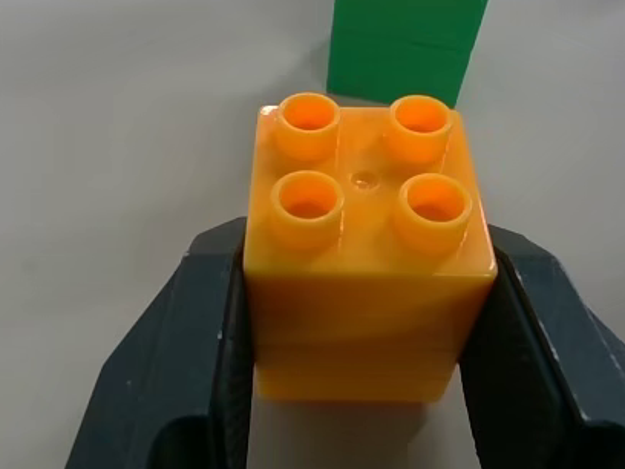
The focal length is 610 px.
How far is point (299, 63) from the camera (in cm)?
15.2
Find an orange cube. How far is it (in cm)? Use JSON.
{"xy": [373, 267], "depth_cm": 7.4}
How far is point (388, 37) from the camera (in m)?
0.134
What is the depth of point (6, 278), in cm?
11.2
